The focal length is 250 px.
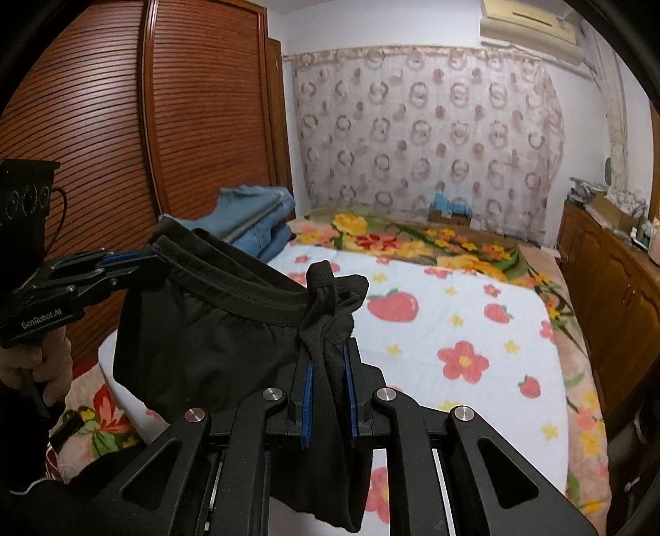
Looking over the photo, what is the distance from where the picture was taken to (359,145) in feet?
6.008

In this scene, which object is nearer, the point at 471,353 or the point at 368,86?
the point at 471,353

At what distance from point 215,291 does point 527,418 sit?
1.141ft

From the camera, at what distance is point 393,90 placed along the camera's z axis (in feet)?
4.837

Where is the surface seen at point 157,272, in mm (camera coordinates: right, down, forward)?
(-120, -8, 152)

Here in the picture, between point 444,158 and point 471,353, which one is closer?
point 471,353

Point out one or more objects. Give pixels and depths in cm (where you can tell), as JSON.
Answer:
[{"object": "patterned curtain", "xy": [425, 123], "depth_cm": 153.1}, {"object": "tall slatted wooden wardrobe", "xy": [123, 123]}]

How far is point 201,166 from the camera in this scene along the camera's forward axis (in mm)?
871

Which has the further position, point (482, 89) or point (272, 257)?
point (482, 89)

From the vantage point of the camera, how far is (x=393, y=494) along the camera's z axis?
0.048 metres

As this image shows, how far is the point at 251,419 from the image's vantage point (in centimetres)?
6.6

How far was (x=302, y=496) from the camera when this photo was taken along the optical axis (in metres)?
0.092

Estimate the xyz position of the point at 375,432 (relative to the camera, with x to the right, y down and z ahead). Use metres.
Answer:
(0.013, 0.043, 0.067)

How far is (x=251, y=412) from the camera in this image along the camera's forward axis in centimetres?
6.9

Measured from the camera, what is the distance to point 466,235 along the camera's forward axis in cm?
126.8

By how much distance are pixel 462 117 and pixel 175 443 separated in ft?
6.686

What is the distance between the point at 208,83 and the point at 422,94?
142.9cm

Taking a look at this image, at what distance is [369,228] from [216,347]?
50.79 inches
